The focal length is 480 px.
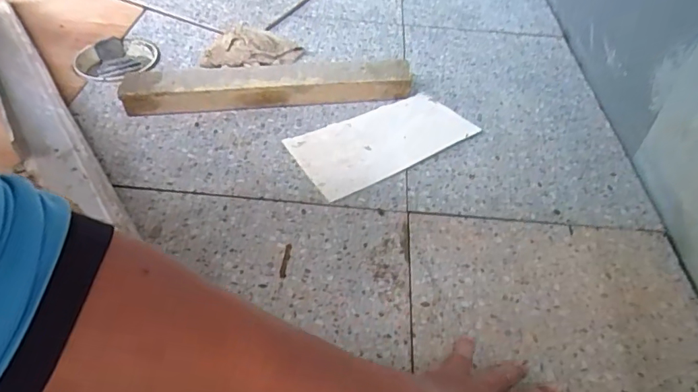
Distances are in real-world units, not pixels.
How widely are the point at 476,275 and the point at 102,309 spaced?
399 millimetres

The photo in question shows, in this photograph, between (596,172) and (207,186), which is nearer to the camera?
(207,186)

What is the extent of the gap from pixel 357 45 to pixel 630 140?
1.545 ft

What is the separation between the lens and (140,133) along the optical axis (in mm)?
660

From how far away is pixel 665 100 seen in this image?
2.046 ft

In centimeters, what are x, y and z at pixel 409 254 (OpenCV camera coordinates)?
(6.9, 6.7, 54.5)

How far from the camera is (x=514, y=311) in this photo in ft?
1.65

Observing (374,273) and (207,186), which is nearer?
(374,273)

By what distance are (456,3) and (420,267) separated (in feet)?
2.45

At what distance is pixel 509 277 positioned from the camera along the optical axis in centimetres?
53.2

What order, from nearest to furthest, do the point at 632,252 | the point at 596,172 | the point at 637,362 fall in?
the point at 637,362 → the point at 632,252 → the point at 596,172

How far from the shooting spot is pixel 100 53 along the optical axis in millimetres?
817

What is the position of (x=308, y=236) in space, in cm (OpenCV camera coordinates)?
(-4.7, 4.7, 55.8)

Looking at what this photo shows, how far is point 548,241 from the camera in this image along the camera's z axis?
57.2cm

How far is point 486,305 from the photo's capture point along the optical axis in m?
0.51

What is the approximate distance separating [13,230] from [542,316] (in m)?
0.47

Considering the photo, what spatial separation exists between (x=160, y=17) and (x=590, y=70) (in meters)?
0.78

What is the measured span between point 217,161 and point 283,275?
20.0cm

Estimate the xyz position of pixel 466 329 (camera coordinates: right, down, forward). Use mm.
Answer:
(119, 136, 486)

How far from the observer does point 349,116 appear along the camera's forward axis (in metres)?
0.73

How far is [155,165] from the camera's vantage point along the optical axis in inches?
24.46

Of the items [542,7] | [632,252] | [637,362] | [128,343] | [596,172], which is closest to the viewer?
[128,343]

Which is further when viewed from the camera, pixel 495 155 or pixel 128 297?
pixel 495 155
